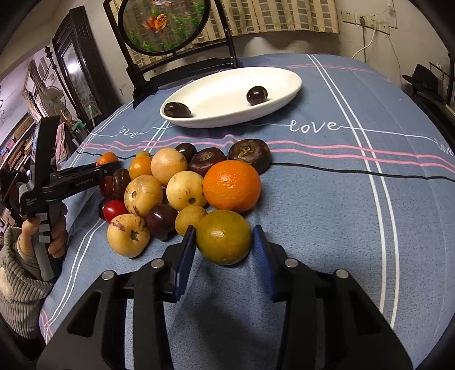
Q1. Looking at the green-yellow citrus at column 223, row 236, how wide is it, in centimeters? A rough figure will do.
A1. I'd say 4 centimeters.

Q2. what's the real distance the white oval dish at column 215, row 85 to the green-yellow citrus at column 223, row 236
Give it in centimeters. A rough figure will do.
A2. Around 36 centimeters.

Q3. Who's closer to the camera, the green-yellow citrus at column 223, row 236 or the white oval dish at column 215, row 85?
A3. Looks like the green-yellow citrus.

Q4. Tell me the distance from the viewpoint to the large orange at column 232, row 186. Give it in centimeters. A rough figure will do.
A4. 12 centimeters.

